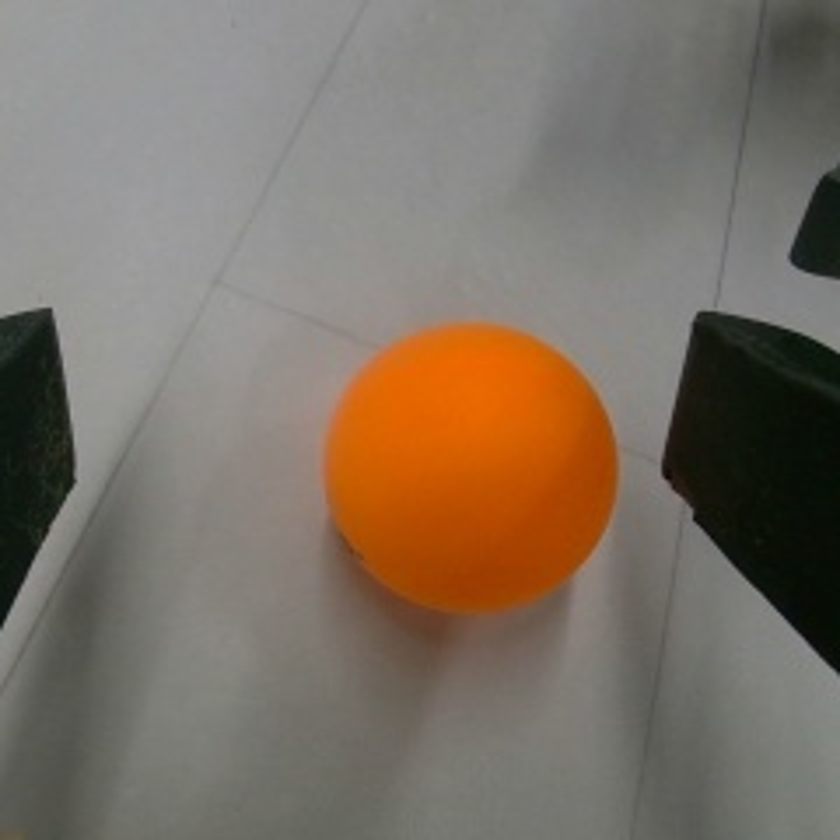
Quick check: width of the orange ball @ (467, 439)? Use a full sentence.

To fit around the orange ball @ (467, 439), the fingers should spread 3.6 cm.

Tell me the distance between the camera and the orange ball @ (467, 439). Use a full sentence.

Seen from the camera, the orange ball @ (467, 439) lies at a depth of 9.0 cm.

